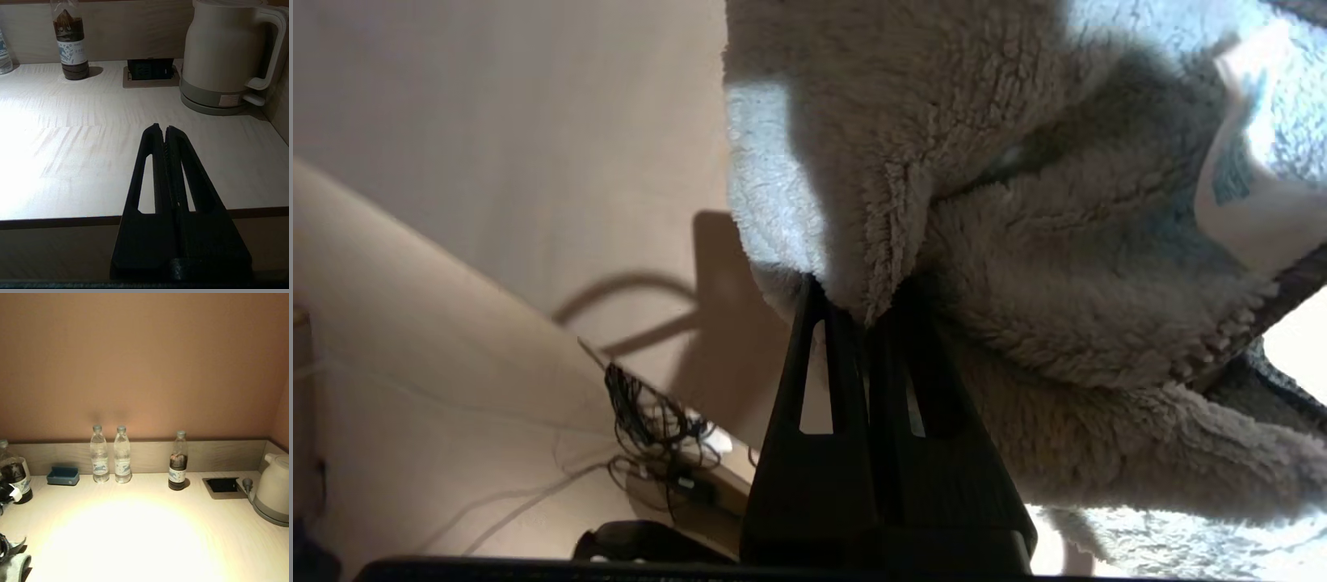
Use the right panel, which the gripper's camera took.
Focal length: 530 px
Estimate the distance from the camera to point 396,83.
=> It's about 18.1 centimeters away.
From where the camera is, is point 1268,107 the more distant one compared to point 508,45? Answer yes or no.
=> no
Quick one: depth of point 544,140?
=> Close to 17.1 centimeters.
I need the actual distance from point 537,161 to point 544,140, not the on-screen one.
=> About 0.8 centimeters.
Can you tell how far point 548,138 is from the camera?
=> Roughly 17.0 centimeters.
